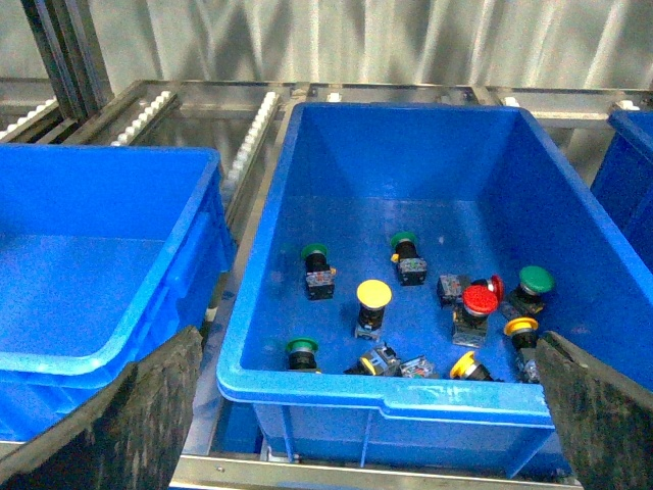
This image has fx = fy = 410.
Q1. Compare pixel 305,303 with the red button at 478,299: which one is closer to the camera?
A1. red button at 478,299

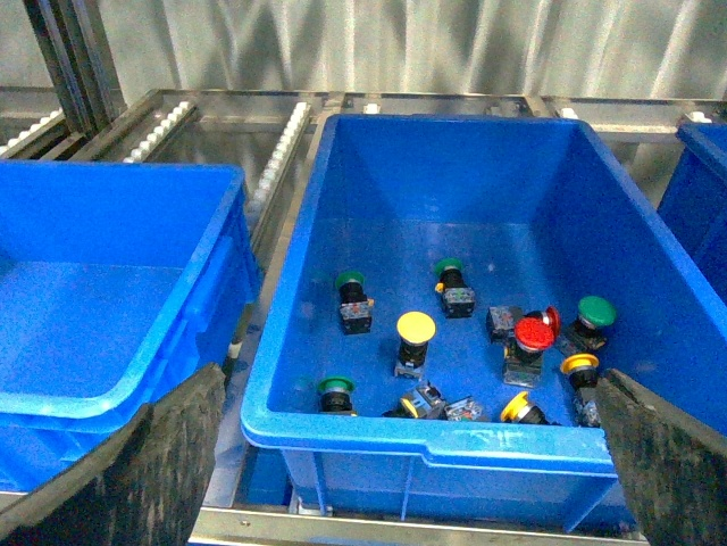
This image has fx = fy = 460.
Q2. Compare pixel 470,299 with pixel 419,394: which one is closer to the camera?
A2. pixel 419,394

